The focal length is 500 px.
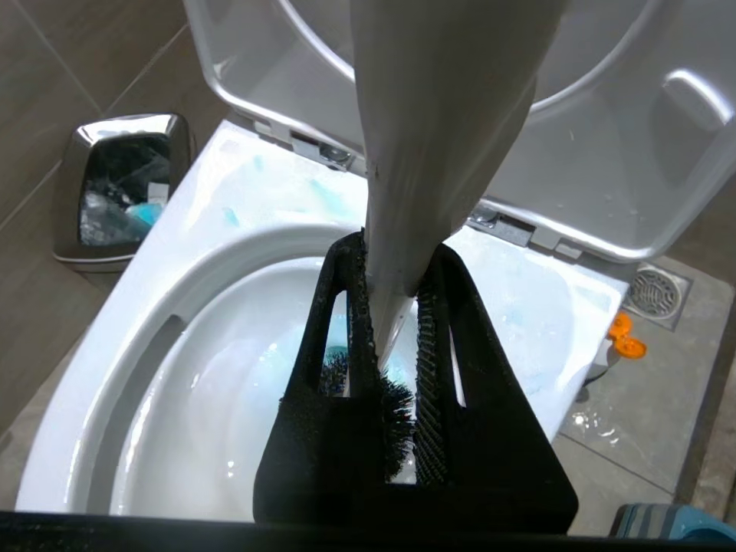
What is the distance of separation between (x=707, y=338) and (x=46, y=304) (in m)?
1.060

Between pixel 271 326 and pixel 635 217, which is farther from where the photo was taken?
pixel 271 326

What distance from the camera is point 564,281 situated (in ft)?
1.367

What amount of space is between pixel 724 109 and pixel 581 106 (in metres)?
0.067

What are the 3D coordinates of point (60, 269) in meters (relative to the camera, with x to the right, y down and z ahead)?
(-0.488, -0.011, 0.752)

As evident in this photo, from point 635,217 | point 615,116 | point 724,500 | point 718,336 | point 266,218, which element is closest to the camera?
point 615,116

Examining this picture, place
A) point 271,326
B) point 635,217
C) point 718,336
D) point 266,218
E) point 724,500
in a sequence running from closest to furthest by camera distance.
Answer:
point 635,217 → point 266,218 → point 271,326 → point 724,500 → point 718,336

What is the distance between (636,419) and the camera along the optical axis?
76.6cm

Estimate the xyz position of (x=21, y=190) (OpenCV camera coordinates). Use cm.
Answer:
(-47.1, -11.6, 63.9)

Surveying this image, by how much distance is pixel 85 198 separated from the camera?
2.076ft

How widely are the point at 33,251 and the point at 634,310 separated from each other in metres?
0.959

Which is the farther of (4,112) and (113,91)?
(113,91)

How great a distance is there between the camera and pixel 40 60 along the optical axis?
1.923 ft

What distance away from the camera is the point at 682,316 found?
32.62 inches

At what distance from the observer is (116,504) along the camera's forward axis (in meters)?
0.414

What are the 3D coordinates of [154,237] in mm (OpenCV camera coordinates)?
(-200, -37, 449)

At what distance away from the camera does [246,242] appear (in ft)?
1.486

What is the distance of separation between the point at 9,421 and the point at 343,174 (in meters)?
0.747

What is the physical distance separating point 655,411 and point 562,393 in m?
0.494

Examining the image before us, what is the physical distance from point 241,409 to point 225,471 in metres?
0.065

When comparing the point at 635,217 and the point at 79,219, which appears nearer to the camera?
the point at 635,217

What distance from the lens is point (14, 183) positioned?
2.054 feet

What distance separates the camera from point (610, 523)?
71.3 cm
